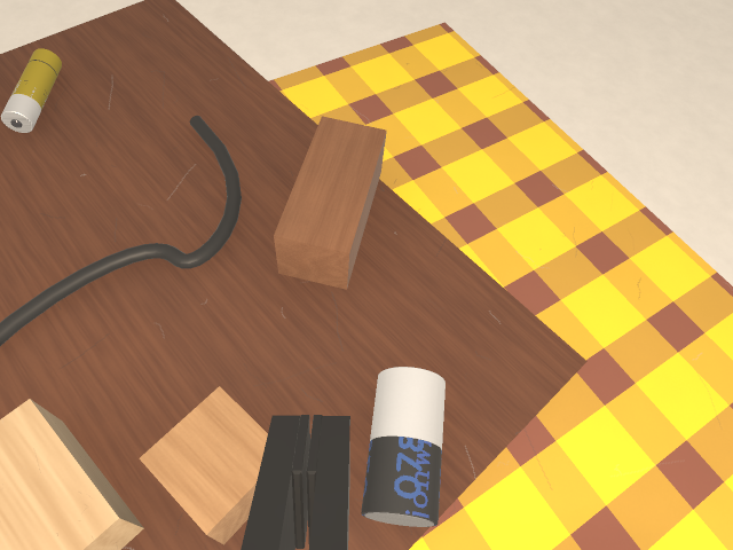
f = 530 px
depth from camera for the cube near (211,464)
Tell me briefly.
It's 16.5 centimetres away.
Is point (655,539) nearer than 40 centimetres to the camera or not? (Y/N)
Y
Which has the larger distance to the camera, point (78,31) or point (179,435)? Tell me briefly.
Point (78,31) is deeper.
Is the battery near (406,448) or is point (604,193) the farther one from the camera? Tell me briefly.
Point (604,193), by depth.
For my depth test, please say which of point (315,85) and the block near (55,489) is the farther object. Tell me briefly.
Point (315,85) is more distant.
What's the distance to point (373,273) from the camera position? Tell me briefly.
About 24.4 centimetres from the camera.
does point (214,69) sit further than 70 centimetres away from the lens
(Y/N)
N
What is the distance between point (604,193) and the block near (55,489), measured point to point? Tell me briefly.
Close to 27.4 centimetres.
